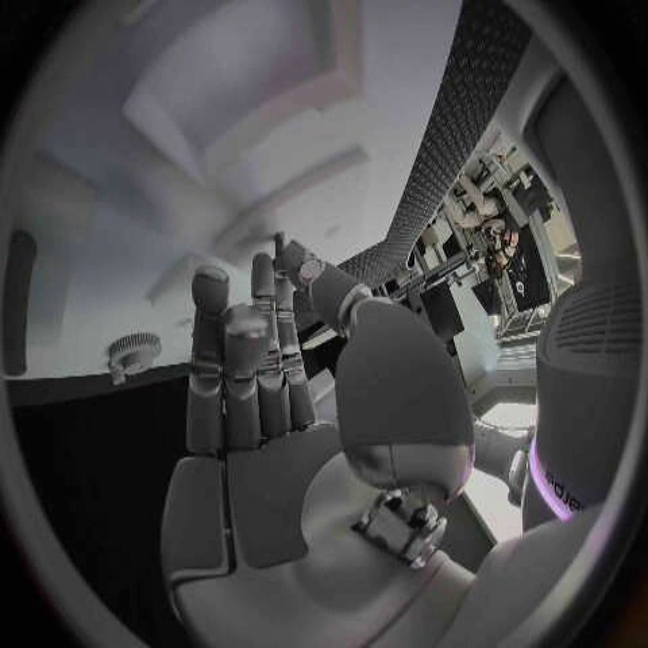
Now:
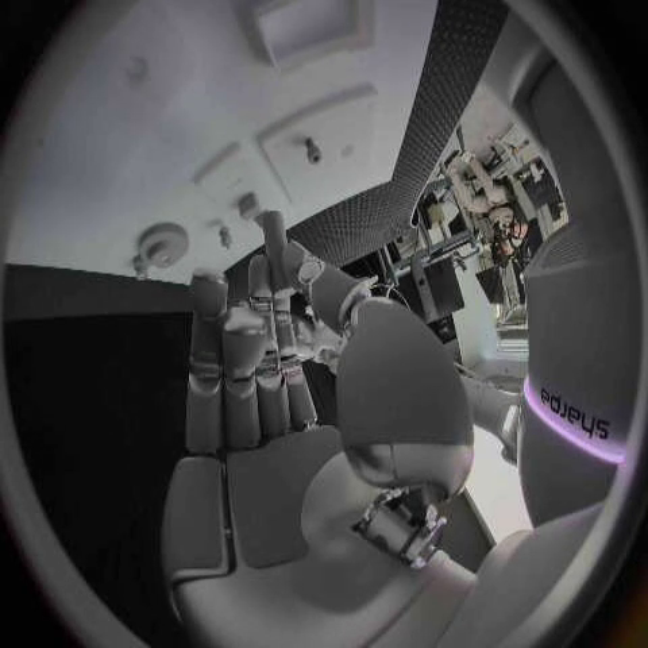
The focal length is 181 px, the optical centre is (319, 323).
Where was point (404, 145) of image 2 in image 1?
[401, 202]
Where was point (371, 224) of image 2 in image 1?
[366, 275]
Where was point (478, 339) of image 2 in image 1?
[479, 354]
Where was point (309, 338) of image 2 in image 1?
hidden
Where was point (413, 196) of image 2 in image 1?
[409, 243]
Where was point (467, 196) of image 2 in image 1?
[458, 212]
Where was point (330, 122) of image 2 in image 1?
[308, 206]
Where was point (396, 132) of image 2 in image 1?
[393, 195]
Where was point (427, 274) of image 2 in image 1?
[424, 301]
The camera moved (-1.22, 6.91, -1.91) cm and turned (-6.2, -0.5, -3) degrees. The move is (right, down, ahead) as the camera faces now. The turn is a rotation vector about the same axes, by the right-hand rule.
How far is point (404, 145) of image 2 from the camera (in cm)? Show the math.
Match in image 1: (401, 202)
Lens distortion: too large to triangulate
Depth by eye ≈ 18.5 cm
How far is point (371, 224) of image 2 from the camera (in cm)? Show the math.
Match in image 1: (366, 275)
Lens distortion: too large to triangulate
Depth by eye ≈ 40.6 cm
